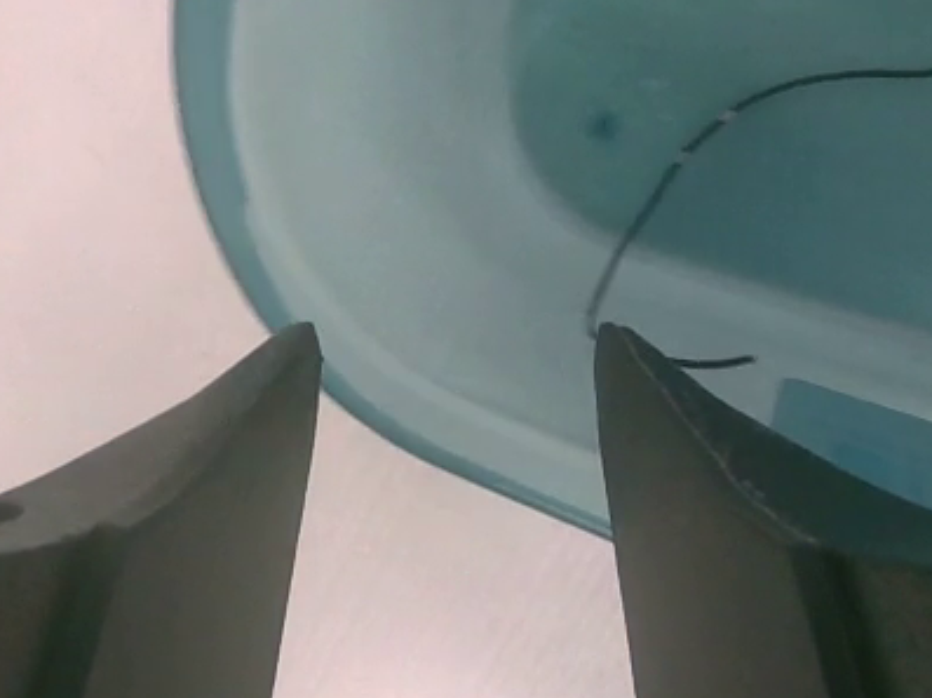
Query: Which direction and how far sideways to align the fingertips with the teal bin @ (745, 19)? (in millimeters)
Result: Right by 67 mm.
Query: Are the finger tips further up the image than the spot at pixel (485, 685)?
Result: Yes.
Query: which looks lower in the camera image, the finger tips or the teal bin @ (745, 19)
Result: The finger tips.
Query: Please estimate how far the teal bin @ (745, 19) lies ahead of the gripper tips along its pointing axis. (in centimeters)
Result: 9.2 cm.
